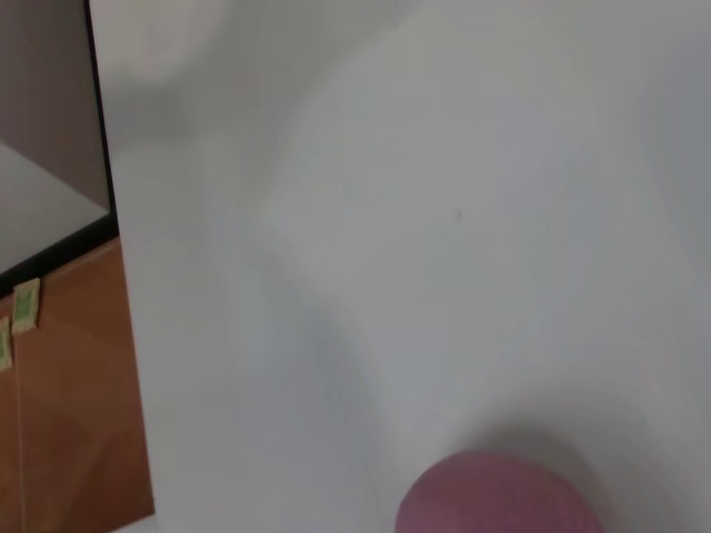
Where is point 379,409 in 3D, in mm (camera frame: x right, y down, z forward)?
(6, 55, 261)

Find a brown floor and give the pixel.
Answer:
(66, 389)

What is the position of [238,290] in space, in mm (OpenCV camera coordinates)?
(-59, 10, 316)

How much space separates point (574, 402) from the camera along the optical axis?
226 millimetres

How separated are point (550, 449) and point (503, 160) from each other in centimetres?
11.6

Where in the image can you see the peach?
(500, 498)

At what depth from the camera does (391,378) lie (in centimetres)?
26.2

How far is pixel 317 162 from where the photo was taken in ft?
1.055

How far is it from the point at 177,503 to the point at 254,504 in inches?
1.67

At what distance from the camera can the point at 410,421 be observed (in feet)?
0.831

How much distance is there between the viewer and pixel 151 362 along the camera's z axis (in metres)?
0.330

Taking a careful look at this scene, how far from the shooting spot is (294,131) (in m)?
0.336

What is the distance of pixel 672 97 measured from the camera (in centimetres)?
24.8

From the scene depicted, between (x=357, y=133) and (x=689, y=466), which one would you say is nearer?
(x=689, y=466)

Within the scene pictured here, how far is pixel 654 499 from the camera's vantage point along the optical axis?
20.7cm

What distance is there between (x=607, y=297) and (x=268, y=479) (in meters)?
0.151

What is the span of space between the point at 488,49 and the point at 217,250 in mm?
157

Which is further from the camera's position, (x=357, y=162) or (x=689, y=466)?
(x=357, y=162)
